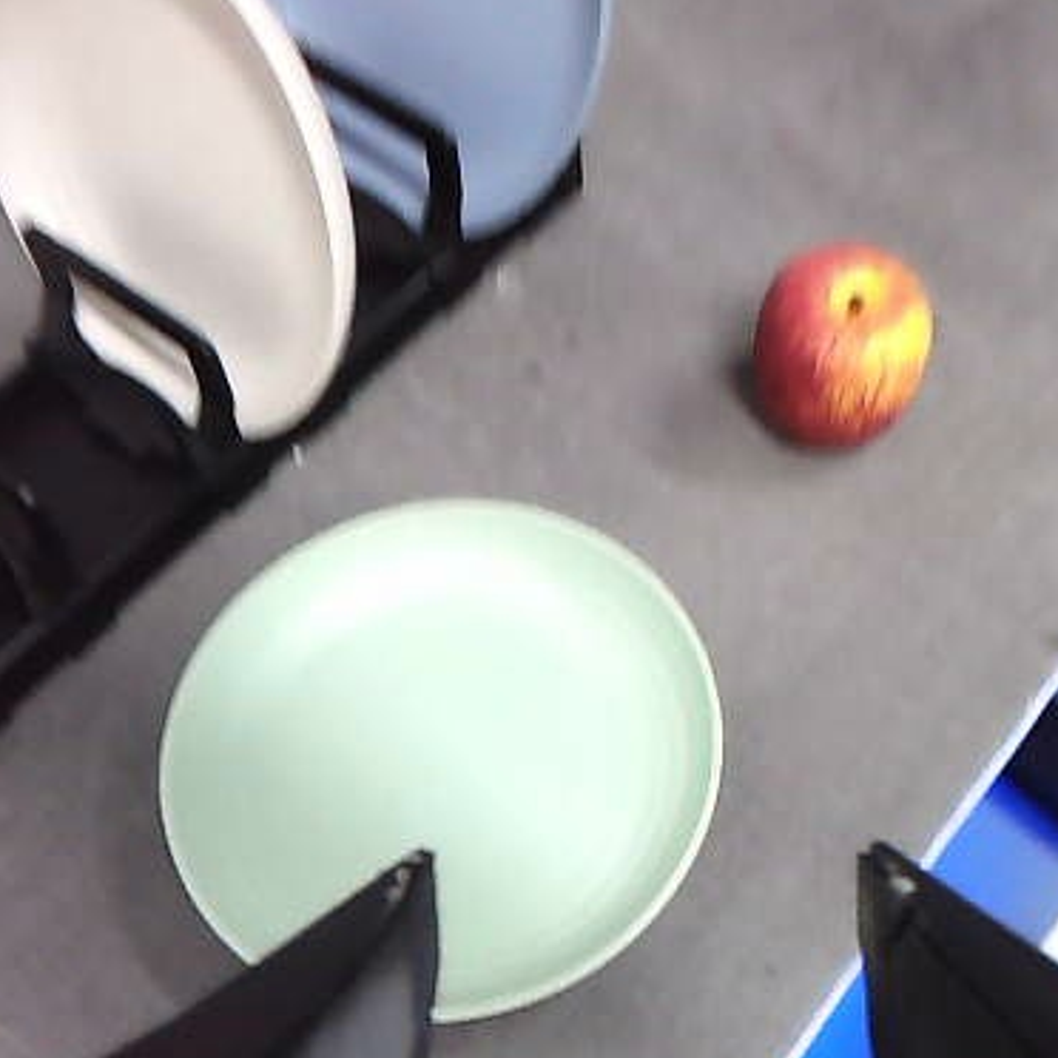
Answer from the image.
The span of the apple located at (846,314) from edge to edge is 0.070m.
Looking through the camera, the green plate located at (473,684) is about 0.495m away.
